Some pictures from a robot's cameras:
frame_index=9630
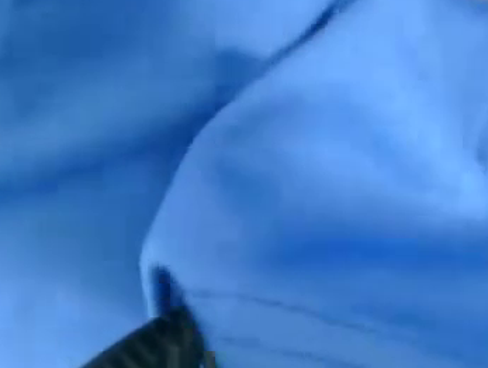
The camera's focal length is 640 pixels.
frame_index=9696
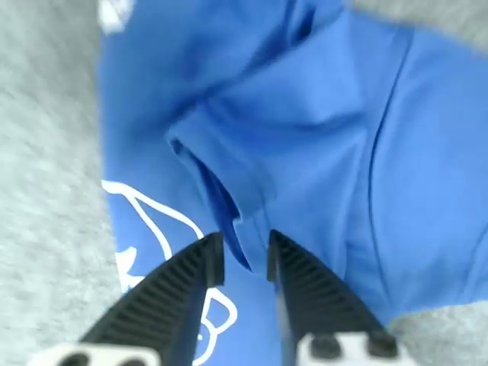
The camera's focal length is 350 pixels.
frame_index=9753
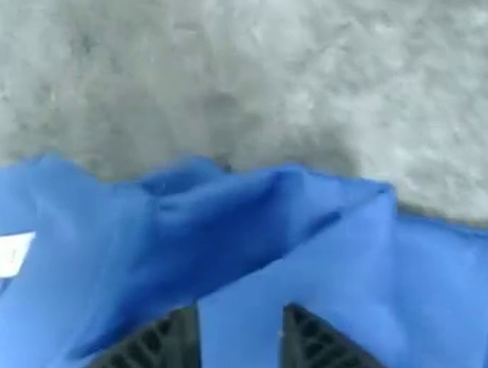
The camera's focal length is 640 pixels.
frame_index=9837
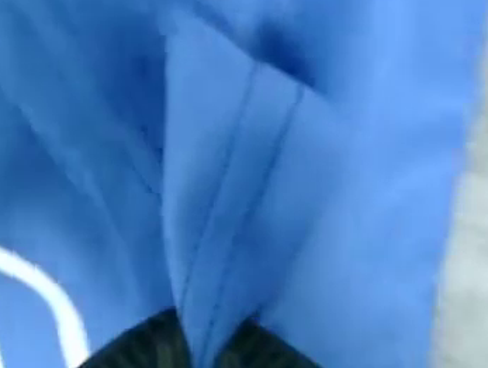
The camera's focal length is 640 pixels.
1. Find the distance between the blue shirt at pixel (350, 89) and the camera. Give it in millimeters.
120 millimeters
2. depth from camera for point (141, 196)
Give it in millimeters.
135 millimeters
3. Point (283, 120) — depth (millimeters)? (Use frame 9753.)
173 millimeters
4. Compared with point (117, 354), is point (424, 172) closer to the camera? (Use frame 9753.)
No
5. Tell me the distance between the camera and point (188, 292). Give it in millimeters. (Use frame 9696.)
100 millimeters
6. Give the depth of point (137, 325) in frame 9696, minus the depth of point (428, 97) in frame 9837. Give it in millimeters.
-33 millimeters
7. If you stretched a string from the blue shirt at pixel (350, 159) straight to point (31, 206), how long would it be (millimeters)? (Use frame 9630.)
69 millimeters
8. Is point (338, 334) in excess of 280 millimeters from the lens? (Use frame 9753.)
No
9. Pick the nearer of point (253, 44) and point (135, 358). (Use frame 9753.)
Point (135, 358)
